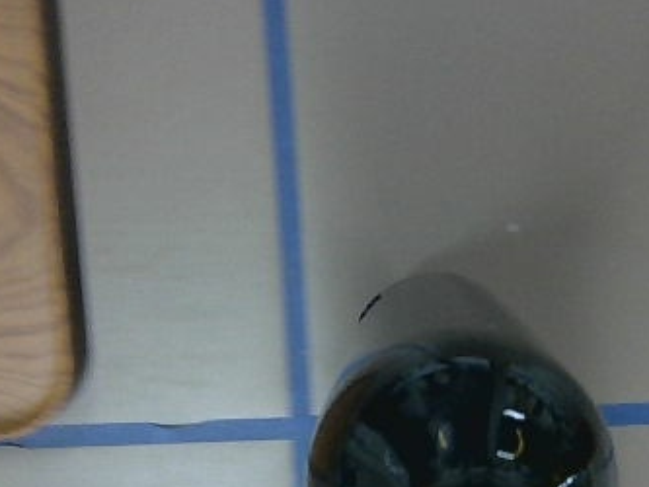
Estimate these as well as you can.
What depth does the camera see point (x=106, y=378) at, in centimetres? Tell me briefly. The camera depth at point (x=106, y=378) is 40.0 centimeters.
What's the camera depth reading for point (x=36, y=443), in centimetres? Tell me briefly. Along the camera's viewing axis, point (x=36, y=443) is 40.4 centimeters out.
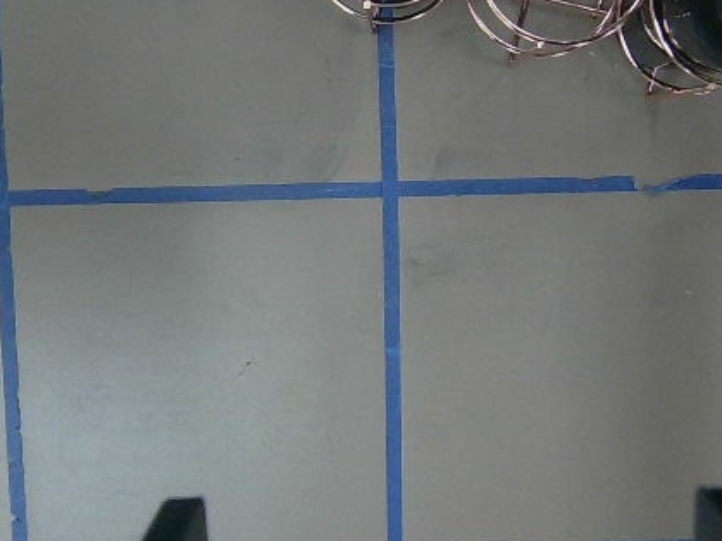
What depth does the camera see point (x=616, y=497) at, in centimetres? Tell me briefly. The camera depth at point (x=616, y=497) is 52.2 centimeters.
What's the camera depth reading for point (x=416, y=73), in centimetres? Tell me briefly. Along the camera's viewing axis, point (x=416, y=73) is 48.3 centimeters out.
